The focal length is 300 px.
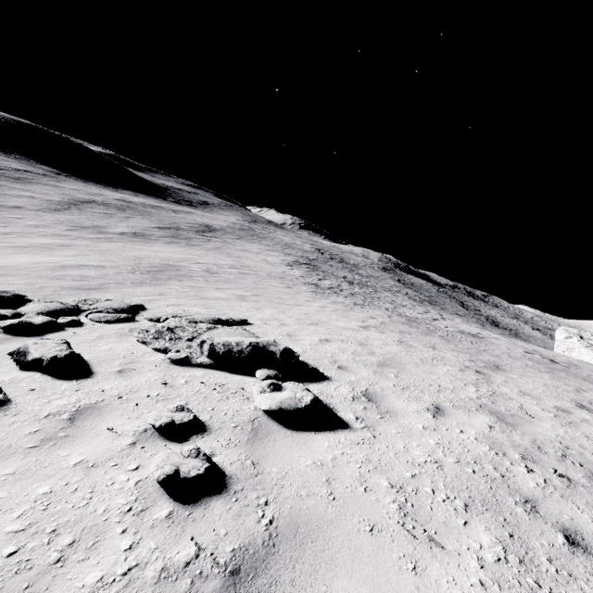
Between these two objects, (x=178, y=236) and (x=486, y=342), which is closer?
(x=486, y=342)

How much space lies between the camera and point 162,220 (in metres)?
49.2

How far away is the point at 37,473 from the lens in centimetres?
268

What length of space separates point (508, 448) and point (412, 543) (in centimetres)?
247

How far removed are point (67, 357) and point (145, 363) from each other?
1168 millimetres

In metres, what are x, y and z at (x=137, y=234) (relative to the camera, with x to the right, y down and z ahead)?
(-18.24, -7.07, 34.03)

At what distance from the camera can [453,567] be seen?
2.24 m

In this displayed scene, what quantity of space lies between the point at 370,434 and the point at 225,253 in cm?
3413

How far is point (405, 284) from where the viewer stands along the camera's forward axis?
6738cm

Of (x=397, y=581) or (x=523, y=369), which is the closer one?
(x=397, y=581)

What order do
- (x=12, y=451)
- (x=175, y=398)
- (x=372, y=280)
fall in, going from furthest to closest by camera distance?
(x=372, y=280) > (x=175, y=398) > (x=12, y=451)

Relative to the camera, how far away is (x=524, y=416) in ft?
17.2

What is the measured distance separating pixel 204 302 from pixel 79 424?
9.11 m

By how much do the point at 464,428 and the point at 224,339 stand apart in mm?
4353

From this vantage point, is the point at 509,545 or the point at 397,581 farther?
the point at 509,545

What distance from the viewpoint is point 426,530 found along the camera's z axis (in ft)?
8.33

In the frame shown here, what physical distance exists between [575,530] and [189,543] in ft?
11.2

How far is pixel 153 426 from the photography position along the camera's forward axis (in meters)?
3.58

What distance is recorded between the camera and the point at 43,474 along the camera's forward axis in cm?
268

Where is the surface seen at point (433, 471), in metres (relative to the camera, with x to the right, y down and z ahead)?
(1.54, 1.96, 3.33)

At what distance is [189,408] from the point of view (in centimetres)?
410

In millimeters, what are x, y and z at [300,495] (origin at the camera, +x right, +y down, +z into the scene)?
(39, 1856, 2770)

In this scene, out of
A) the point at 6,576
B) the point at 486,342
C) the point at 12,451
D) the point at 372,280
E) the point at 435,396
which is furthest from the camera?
the point at 372,280
